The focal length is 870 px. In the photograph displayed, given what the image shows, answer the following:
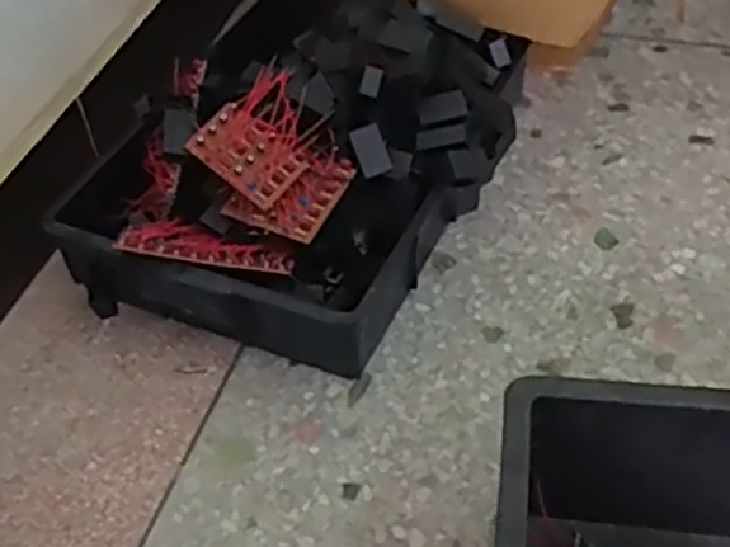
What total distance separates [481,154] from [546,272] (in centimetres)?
14.0

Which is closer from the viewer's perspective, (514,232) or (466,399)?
(466,399)

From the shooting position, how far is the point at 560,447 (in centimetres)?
60.9

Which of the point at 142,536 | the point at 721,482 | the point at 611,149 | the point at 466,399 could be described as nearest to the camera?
the point at 721,482

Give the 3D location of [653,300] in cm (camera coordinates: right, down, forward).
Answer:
(28.6, 2.7, 86.7)

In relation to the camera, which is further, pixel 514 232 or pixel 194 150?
pixel 514 232

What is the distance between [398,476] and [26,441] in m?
0.34

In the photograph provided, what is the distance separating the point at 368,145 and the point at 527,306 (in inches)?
8.78

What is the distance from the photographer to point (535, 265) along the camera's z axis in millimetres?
911

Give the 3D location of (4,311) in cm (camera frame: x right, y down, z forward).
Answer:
(-36.6, 4.0, 88.4)

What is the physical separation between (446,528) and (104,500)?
0.29 meters

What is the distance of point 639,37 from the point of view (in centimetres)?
120.7

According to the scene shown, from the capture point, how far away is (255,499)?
730 mm

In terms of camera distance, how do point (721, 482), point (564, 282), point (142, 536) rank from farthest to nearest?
point (564, 282)
point (142, 536)
point (721, 482)

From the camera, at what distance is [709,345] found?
32.45 inches

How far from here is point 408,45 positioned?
33.47 inches

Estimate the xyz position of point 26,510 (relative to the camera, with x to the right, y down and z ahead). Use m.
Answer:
(-0.288, 0.202, 0.730)

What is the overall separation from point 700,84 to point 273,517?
30.86 inches

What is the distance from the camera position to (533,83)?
3.723 feet

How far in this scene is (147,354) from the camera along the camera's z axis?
0.85 metres

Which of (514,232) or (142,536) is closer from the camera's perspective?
(142,536)

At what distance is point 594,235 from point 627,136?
0.612 feet

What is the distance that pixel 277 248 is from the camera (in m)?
0.82
